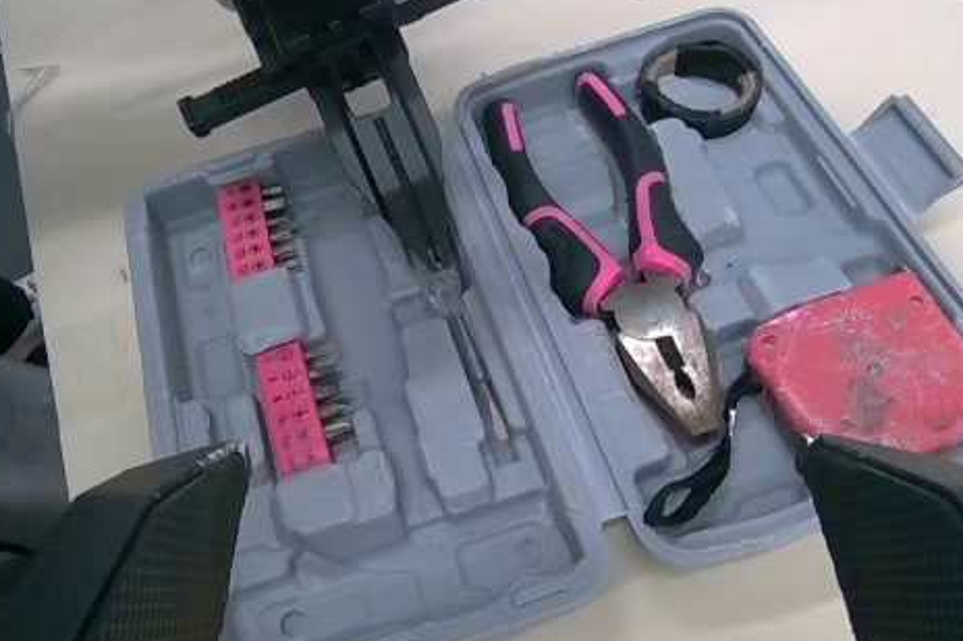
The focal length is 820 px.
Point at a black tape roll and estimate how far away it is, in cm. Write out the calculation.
Location: (712, 59)
Edge pixels: (642, 69), (755, 102)
Size in pixels = sqrt((755 - 642)**2 + (102 - 69)**2) = 118 px
True size ~ 4.4 cm
Depth = focal length * true size / size in pixels = 820 * 4.4 / 118 = 30.6 cm
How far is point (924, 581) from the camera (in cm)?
7.5
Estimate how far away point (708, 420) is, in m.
0.24
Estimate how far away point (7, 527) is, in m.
0.39
